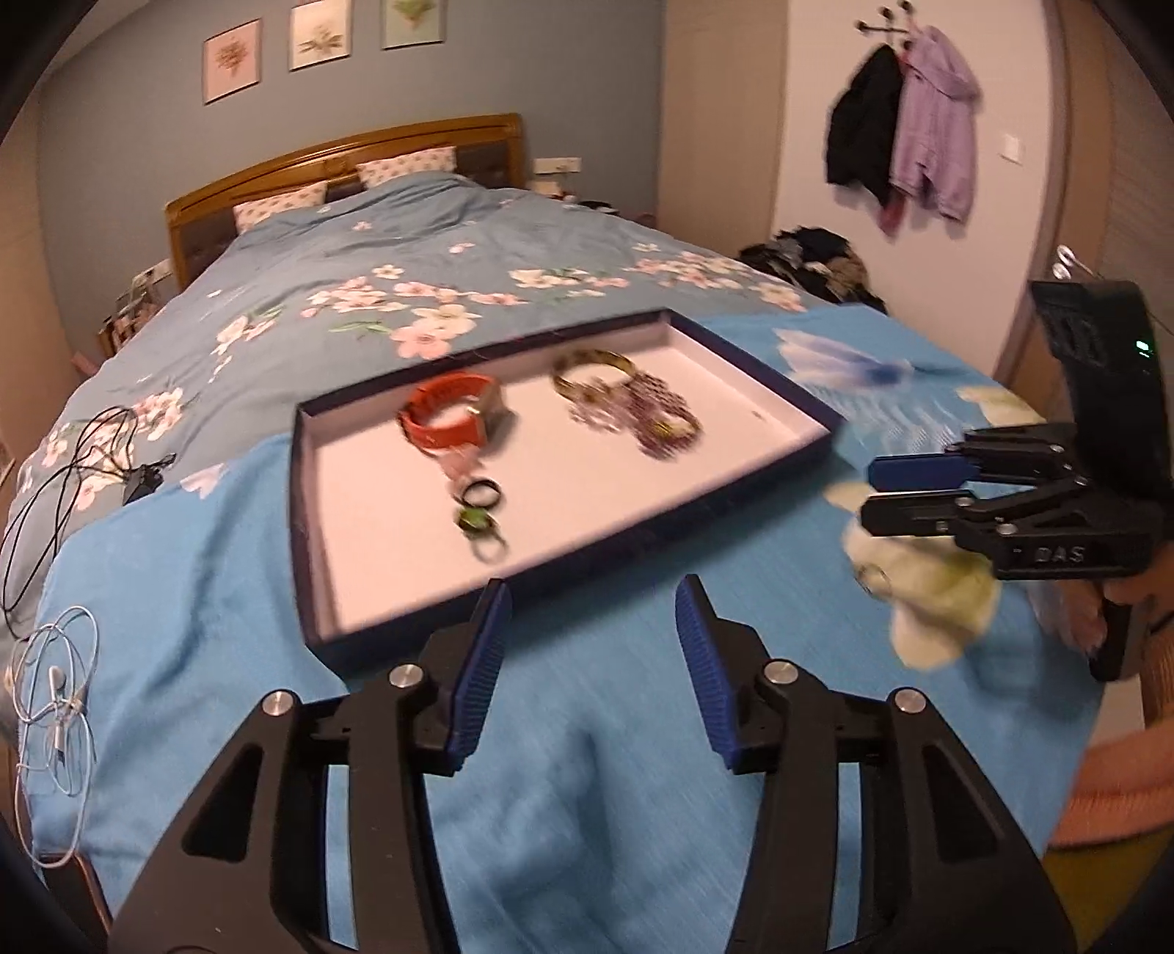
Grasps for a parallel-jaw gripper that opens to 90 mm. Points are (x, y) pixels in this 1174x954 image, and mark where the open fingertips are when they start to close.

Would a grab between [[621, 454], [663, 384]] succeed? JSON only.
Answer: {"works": true}

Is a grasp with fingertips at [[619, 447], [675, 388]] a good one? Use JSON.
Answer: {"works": true}

